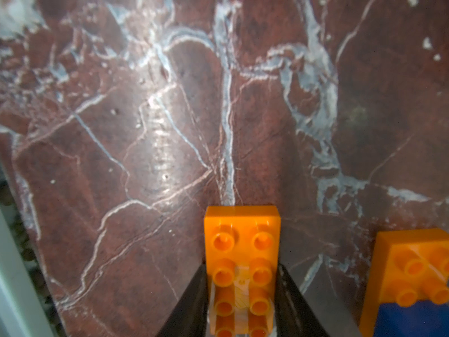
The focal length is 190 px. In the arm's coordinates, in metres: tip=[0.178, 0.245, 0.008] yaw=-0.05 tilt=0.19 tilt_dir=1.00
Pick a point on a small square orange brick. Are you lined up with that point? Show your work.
Small square orange brick: at (416, 271)
Where the gripper would land: (241, 273)
Gap right in the picture: about 0.078 m
Gap up in the picture: about 0.010 m
Picture right, in the arm's axes = (cos(yaw), sin(yaw)) = (cos(-0.05), sin(-0.05)) = (0.999, -0.050)
Picture up, in the arm's axes = (-sin(yaw), cos(yaw)) = (0.050, 0.999)
Move = gap right * picture right + gap up * picture up = 0.078 * (0.999, -0.050) + 0.010 * (0.050, 0.999) = (0.078, 0.006) m
New position = tip + move = (0.178, 0.245) + (0.078, 0.006) = (0.256, 0.251) m
Distance to move = sqrt(0.078^2 + 0.006^2) = 0.078 m
Lined up (within 0.02 m)? 0.078 >= 0.02, so no
